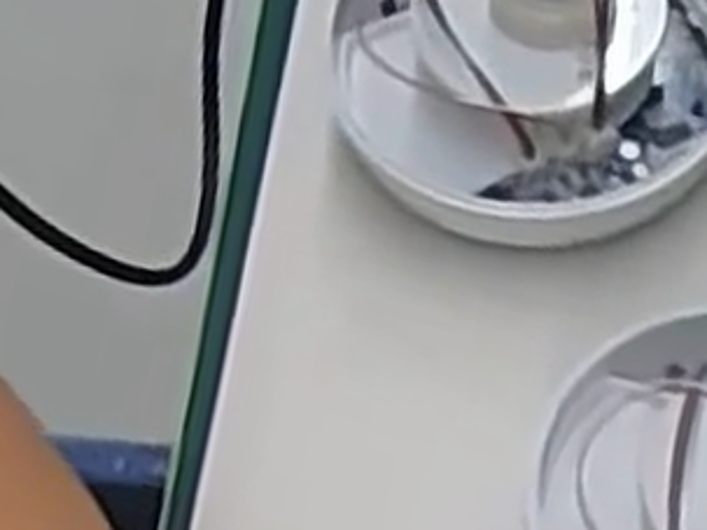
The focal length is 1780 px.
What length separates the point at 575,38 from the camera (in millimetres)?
432

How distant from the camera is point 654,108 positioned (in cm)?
44.5

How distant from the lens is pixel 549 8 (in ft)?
1.406

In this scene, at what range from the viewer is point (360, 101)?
43.4 cm

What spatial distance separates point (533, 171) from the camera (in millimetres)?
436

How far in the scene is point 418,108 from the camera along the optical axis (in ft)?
1.411
